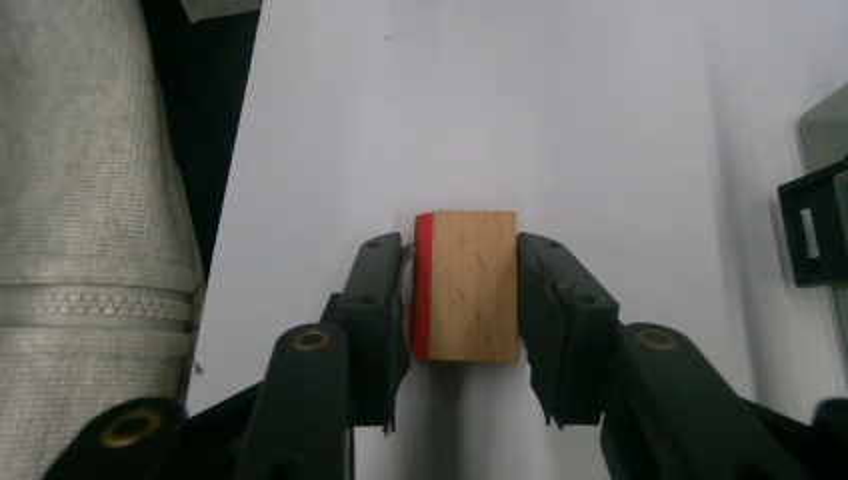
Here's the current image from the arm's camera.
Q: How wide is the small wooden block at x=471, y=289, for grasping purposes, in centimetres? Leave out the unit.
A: 2.0
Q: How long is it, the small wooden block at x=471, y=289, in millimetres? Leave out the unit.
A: 29
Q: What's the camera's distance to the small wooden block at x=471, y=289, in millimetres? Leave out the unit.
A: 86
